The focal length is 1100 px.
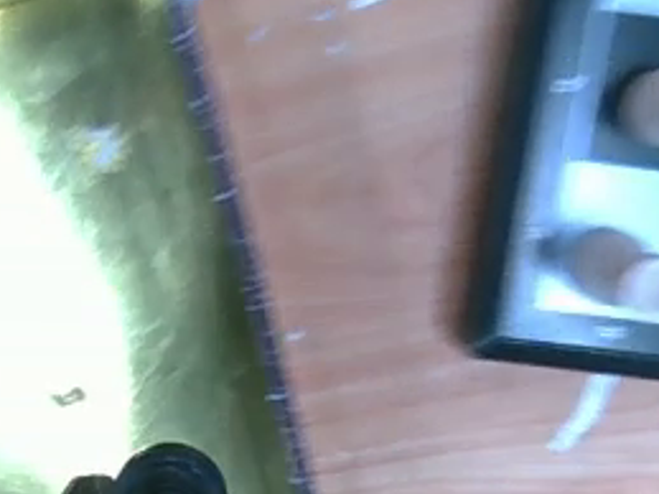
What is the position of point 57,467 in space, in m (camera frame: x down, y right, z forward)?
(0.054, -0.067, 0.259)

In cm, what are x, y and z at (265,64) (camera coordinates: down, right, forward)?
(-4.1, -1.5, 25.7)

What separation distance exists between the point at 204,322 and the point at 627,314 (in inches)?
3.73

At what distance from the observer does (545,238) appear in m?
0.252

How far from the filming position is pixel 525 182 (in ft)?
0.822

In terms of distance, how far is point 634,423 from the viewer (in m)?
0.278

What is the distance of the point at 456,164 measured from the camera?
26.4cm

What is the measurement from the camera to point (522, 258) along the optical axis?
0.252 m

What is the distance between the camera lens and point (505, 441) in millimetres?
275

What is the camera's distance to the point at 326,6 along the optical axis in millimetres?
257

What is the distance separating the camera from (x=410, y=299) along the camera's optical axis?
10.54 inches

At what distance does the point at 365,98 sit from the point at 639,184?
0.206 feet

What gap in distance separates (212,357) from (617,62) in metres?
0.109

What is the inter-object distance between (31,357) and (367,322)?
0.081m

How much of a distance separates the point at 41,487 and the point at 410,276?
103 millimetres

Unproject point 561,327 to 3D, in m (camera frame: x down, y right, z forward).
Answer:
(0.019, 0.051, 0.255)

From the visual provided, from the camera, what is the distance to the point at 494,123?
0.264 metres

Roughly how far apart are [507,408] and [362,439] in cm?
3.6
